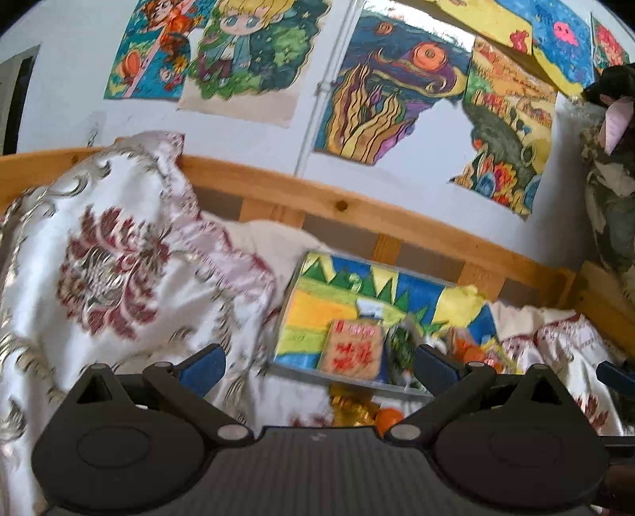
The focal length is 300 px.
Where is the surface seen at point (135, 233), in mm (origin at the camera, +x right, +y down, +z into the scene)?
(-230, -53, 313)

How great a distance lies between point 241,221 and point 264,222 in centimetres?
5.7

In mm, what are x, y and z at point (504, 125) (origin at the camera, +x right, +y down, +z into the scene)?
(413, -334, 496)

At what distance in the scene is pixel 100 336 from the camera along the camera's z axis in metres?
0.239

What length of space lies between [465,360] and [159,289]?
1.328ft

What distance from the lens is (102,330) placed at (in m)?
0.245

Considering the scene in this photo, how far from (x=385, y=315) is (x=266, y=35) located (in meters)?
0.607

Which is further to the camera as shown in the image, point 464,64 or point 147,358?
point 464,64

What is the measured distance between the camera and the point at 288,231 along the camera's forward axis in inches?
20.39

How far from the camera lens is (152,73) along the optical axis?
0.475m

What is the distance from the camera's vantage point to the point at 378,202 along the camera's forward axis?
519 millimetres

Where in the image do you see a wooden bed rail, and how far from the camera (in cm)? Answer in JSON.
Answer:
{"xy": [357, 210], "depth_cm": 52.1}

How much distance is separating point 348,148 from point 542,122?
499 mm

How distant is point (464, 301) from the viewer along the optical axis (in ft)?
1.698

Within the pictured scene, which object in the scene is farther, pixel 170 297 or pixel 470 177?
pixel 470 177

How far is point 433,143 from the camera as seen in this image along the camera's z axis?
21.00 inches

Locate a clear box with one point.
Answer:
(295, 278)

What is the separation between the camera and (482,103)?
0.484 metres

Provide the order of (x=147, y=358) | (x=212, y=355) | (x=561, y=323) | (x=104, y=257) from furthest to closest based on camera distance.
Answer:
(x=561, y=323), (x=104, y=257), (x=147, y=358), (x=212, y=355)

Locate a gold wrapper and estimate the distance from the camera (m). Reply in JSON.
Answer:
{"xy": [351, 409], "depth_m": 0.310}
